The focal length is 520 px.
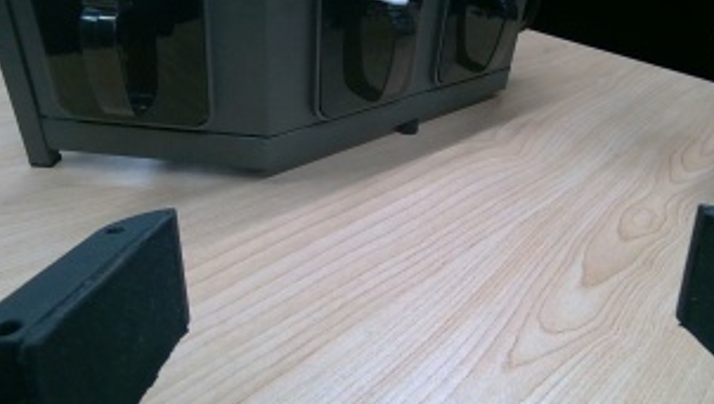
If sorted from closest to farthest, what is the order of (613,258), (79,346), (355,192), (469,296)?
(79,346)
(469,296)
(613,258)
(355,192)

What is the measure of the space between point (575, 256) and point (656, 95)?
1.164ft

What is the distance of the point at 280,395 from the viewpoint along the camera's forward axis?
190 millimetres

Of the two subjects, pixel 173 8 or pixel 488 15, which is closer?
pixel 173 8

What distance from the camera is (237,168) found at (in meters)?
0.333

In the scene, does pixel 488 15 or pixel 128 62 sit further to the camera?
pixel 488 15

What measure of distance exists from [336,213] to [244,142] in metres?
0.068

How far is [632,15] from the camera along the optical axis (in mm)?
816

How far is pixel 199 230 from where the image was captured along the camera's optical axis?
27.4 cm

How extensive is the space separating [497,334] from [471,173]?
0.148 meters

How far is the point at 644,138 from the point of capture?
42.7cm

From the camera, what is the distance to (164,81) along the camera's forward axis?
27.8cm

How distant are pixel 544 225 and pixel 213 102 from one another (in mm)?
203

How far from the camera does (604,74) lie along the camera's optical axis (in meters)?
0.588

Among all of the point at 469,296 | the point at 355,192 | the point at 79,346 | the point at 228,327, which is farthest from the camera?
the point at 355,192

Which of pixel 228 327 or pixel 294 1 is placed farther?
pixel 294 1

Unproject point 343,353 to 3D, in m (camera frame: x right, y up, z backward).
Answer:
(-0.005, -0.061, -0.209)

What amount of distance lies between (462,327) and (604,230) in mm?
131

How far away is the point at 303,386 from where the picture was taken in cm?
19.4

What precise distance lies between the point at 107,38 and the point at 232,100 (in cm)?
6.7

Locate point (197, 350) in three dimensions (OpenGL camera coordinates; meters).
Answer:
(-0.063, -0.059, -0.206)

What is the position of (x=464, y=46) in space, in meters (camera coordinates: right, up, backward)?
(0.079, 0.115, -0.374)

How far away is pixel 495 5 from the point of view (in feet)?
1.171
